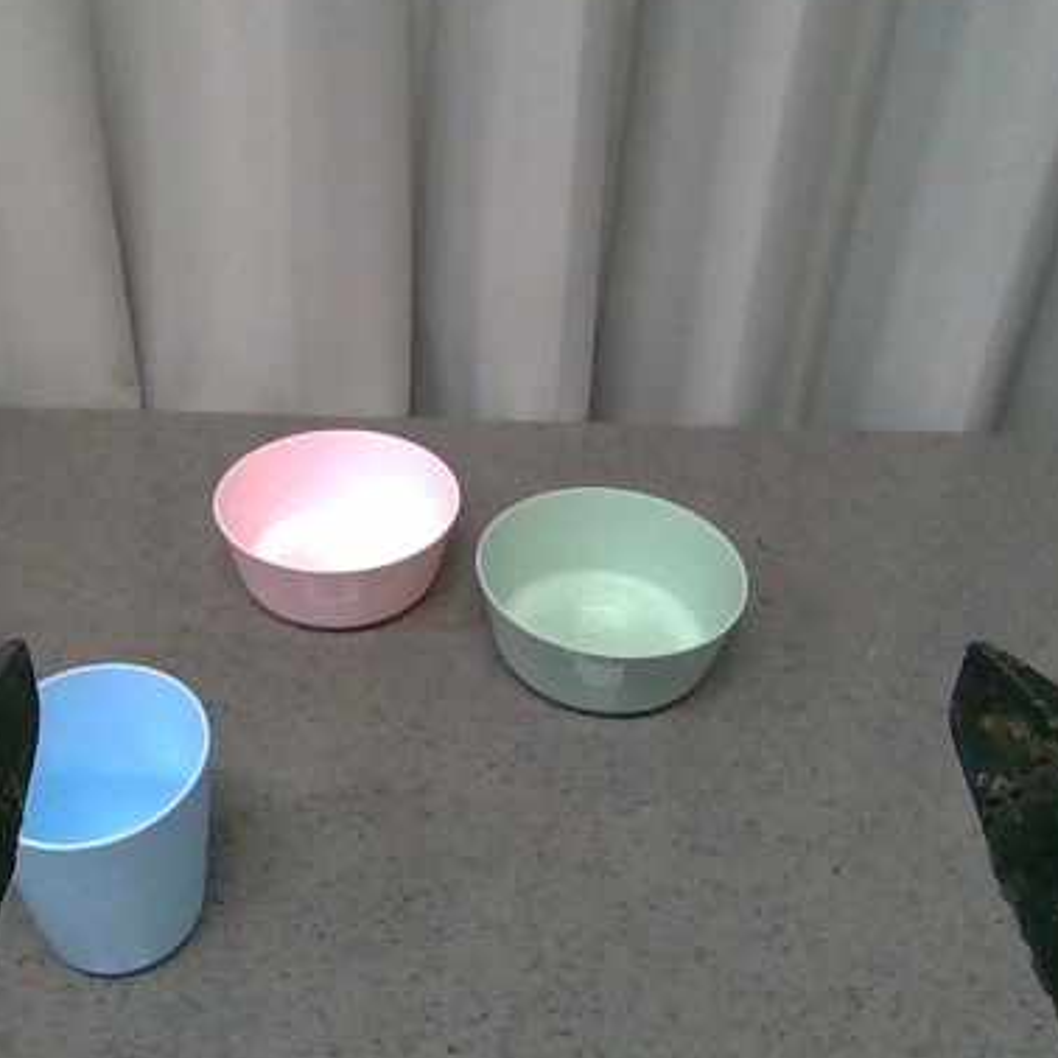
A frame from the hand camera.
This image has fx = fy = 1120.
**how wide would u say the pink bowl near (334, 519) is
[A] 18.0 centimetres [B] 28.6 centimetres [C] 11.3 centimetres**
[C] 11.3 centimetres

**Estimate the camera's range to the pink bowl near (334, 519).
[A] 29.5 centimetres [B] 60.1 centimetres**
[B] 60.1 centimetres

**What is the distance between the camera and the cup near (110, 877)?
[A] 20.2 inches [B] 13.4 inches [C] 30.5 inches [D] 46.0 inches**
[B] 13.4 inches

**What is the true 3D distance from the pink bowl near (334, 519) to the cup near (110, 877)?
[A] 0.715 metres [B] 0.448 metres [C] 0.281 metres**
[C] 0.281 metres

